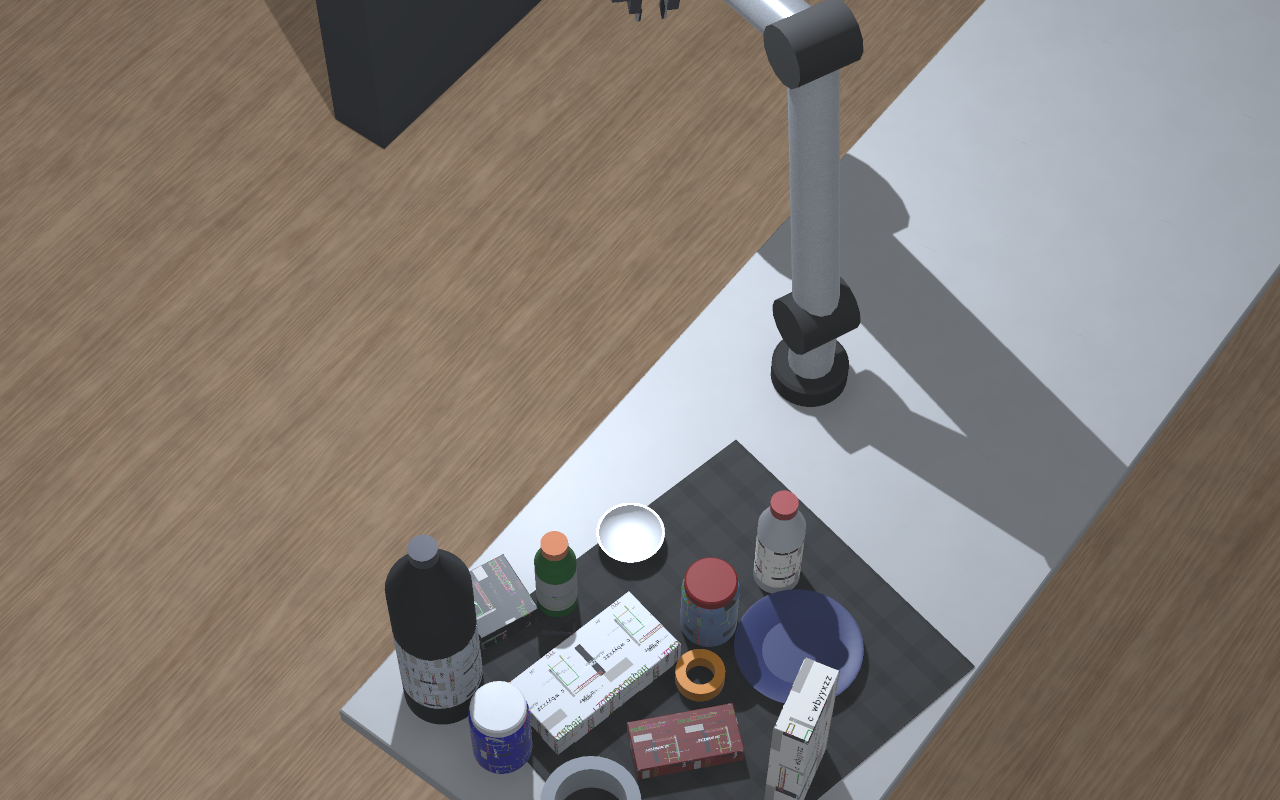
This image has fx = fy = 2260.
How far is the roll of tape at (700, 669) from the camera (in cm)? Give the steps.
True span ≈ 5.9 cm
Opposite edges: (700, 649), (700, 701)
Span in pixels = 701 − 649 = 52 px
Distance from the camera = focal length × true span ÷ span in pixels = 2260 × 5.9 ÷ 52 = 256.4 cm
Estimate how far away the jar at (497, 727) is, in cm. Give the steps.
True span ≈ 6.2 cm
Opposite edges: (470, 730), (530, 724)
Span in pixels = √((530 − 470)² + (730 − 724)²) = 60 px
Distance from the camera = focal length × true span ÷ span in pixels = 2260 × 6.2 ÷ 60 = 233.5 cm
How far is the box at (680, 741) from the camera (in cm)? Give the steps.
True span ≈ 11.8 cm
Opposite edges: (631, 751), (739, 731)
Span in pixels = √((739 − 631)² + (751 − 731)²) = 110 px
Distance from the camera = focal length × true span ÷ span in pixels = 2260 × 11.8 ÷ 110 = 242.4 cm
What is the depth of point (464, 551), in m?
3.335
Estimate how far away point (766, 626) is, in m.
2.502
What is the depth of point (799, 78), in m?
2.250
